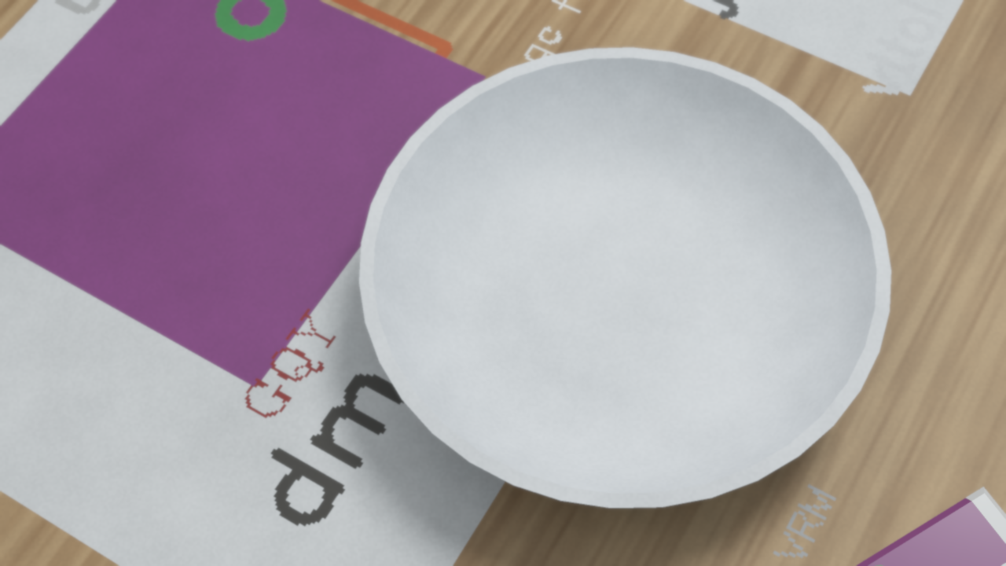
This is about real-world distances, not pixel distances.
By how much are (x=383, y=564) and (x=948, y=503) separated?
119mm

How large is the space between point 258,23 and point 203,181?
1.95 inches

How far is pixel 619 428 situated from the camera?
0.291m

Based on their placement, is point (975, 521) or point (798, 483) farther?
point (798, 483)

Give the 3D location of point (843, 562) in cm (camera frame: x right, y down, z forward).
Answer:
(7.0, 5.7, 28.0)

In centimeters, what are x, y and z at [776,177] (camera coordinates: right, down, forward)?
(6.3, -2.4, 31.3)

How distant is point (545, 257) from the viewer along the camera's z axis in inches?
12.33

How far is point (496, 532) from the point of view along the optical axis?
28.6cm

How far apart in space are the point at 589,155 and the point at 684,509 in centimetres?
8.8

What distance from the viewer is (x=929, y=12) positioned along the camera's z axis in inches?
13.74

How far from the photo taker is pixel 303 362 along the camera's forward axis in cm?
30.7

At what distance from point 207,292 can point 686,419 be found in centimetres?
11.4

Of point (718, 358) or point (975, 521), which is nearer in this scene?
point (975, 521)

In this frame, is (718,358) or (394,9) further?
(394,9)

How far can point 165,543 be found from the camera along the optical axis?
0.288 meters

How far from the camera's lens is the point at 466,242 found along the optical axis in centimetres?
31.4

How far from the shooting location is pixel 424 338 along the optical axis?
0.970ft
